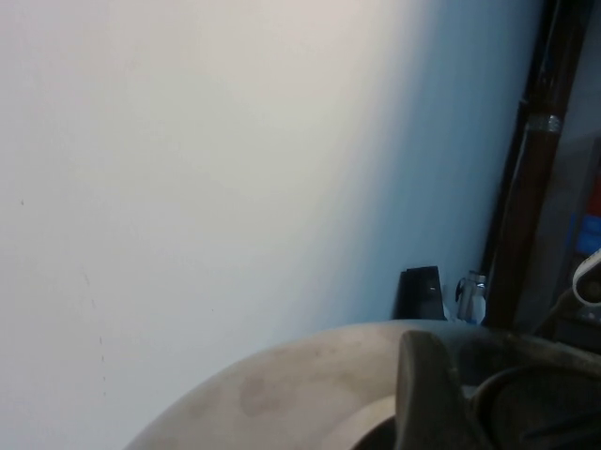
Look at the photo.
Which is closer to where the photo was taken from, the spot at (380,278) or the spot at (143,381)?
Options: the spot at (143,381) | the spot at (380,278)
the spot at (143,381)
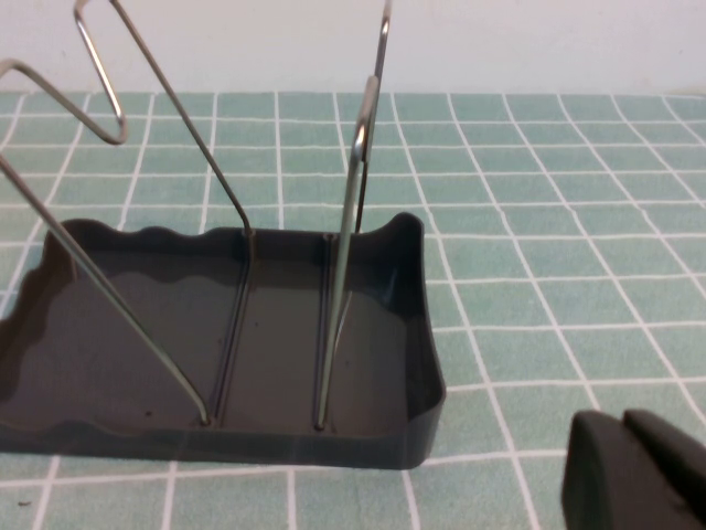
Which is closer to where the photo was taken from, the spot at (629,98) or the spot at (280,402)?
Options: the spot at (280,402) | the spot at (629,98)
the spot at (280,402)
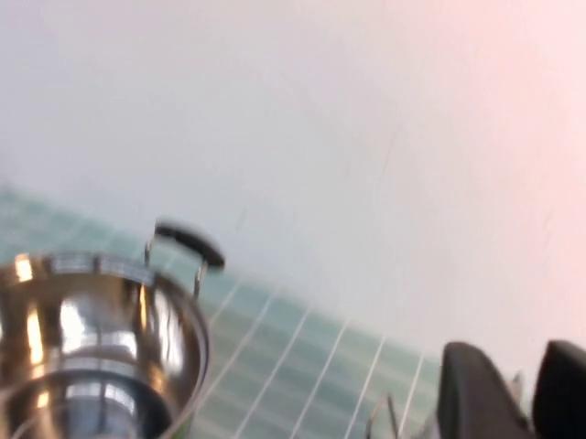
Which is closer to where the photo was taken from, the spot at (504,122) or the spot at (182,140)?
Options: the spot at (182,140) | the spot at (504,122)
the spot at (504,122)
